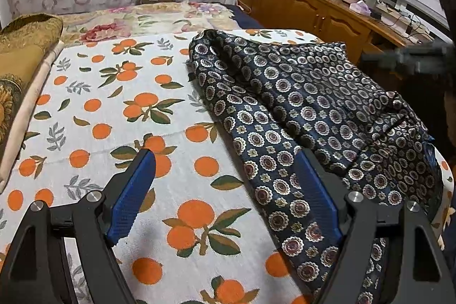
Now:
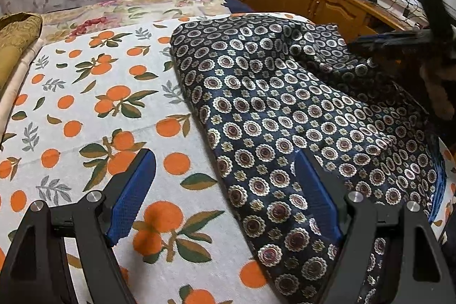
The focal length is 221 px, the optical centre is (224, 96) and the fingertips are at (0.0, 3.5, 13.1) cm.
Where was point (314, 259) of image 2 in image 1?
[330, 248]
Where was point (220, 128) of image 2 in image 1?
[245, 137]
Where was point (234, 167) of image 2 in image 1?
[259, 170]
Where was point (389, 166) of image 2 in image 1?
[390, 172]
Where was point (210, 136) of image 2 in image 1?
[236, 143]
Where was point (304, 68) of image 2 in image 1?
[316, 84]
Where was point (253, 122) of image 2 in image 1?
[274, 132]
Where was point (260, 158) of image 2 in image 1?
[281, 163]
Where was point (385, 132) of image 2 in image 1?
[387, 143]
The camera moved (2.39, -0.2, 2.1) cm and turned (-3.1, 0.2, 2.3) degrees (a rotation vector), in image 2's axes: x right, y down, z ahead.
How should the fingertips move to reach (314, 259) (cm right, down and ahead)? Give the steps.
Match in image 1: (330, 248)
Lens distortion: significant, but it mostly cancels in the depth
Without the rotation = (330, 248) rotated by (3.1, -0.2, -2.3) degrees = (331, 227)
Parallax in y = 227 - 259 = -32 px
Pixels from centre = 227 - 96 = 131 px
Depth = (focal length * move down - pixels from centre * move ahead) / parallax = (221 * (-0.2) - 131 * 2.1) / (-32) = (-44.2 - 275.1) / (-32) = -319.3 / (-32) = 10.0 cm
Right of the camera: about 5.5 cm
Down from the camera: about 10.1 cm
From the fingertips = (right, down, depth) - fingertips = (5.5, 10.1, 10.0) - (0.0, 3.5, 13.1) = (5.5, 6.6, -3.1) cm
Is that point where the fingertips would close? no
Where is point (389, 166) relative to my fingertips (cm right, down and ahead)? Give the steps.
Match in image 1: (390, 172)
Lens distortion: too large to triangulate
Depth by eye: about 16.1 cm
Right of the camera: about 15.9 cm
Down from the camera: about 6.8 cm
From the fingertips = (right, down, depth) - fingertips = (15.9, 6.8, 16.1) - (0.0, 3.5, 13.1) = (15.9, 3.3, 3.0) cm
Is that point where the fingertips would close? no
